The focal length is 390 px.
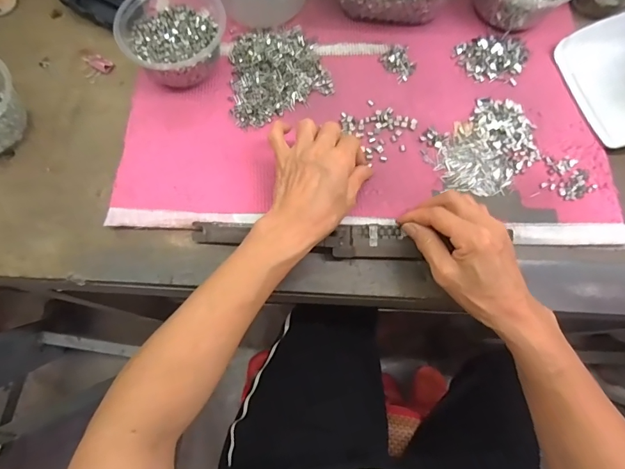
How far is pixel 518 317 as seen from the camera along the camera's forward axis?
32.4 cm

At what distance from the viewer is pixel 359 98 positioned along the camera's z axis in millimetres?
449

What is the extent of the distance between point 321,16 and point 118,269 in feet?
1.276

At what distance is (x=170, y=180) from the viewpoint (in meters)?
0.407

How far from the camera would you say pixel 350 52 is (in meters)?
0.468

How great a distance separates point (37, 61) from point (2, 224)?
0.213m

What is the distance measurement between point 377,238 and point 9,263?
37.6 cm

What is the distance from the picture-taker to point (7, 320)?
3.417 ft

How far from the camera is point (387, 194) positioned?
41.6 centimetres

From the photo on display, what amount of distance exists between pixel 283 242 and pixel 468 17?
0.379m

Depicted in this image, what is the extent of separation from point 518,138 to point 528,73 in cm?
9.0

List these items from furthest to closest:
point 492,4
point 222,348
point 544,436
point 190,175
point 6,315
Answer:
point 6,315, point 492,4, point 190,175, point 544,436, point 222,348

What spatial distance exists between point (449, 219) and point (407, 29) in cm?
27.7

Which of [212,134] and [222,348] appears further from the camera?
[212,134]

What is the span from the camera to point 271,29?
0.465m

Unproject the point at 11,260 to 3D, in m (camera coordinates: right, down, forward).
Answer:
(-0.311, 0.027, 0.381)

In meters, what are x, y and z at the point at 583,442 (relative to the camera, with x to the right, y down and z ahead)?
(0.206, 0.159, 0.322)

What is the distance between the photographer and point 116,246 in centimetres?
39.2

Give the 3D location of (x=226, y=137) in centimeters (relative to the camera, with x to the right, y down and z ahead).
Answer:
(-9.8, -10.9, 42.7)

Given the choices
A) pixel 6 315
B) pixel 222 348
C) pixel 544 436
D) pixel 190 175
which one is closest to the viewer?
pixel 222 348

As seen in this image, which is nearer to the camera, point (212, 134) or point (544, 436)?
point (544, 436)

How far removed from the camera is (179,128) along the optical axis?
0.424 m

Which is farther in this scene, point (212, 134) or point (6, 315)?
point (6, 315)
